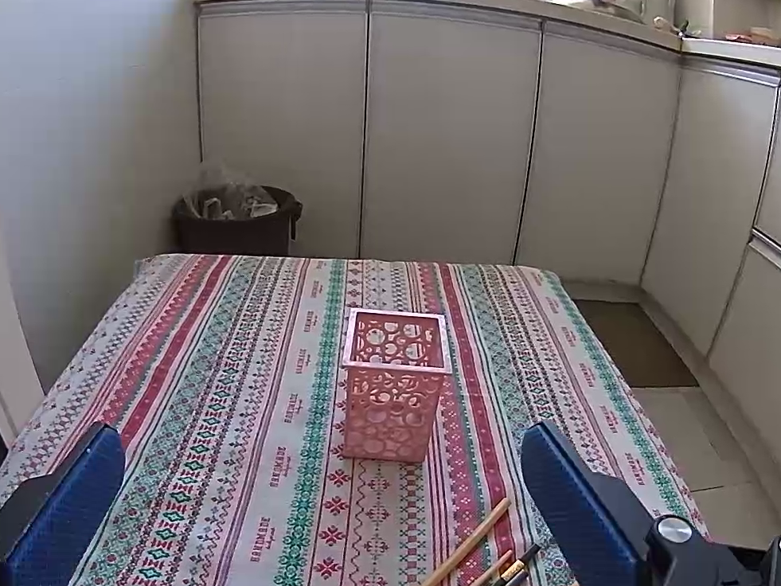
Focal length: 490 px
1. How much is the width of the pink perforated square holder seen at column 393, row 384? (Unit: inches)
2.9 inches
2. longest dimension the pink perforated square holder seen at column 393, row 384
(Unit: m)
0.122 metres
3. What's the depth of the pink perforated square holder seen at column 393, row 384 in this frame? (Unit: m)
0.341 metres
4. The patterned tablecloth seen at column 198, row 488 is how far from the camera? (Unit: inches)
13.7 inches
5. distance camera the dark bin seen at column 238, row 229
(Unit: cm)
94.9 centimetres
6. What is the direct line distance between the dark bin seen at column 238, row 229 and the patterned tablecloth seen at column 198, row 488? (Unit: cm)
66.5 centimetres
